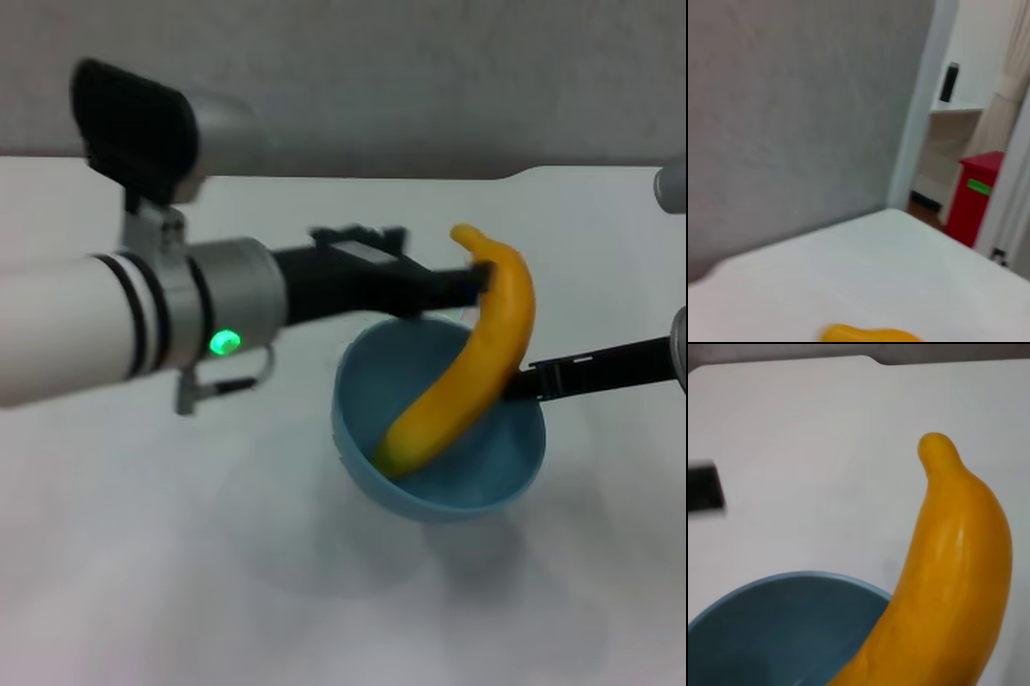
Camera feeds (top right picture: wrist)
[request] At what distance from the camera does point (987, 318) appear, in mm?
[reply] 562 mm
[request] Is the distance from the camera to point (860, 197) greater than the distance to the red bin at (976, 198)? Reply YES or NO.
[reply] NO
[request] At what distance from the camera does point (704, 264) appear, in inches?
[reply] 20.9 in
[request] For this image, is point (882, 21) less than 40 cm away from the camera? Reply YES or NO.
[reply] NO
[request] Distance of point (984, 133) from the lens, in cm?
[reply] 204.8 cm
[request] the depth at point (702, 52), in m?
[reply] 0.409 m
